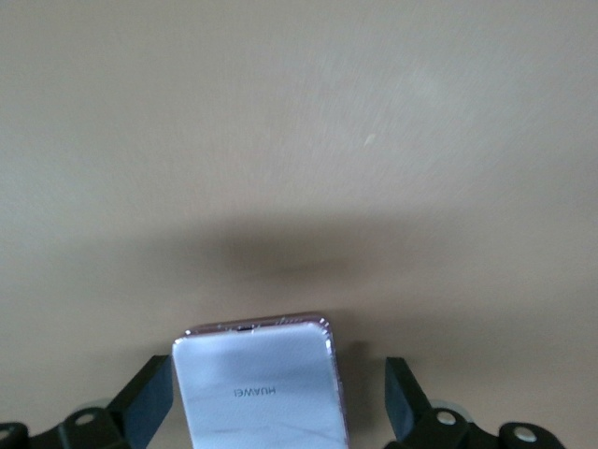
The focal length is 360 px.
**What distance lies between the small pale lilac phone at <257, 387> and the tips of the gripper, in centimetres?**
1.4 centimetres

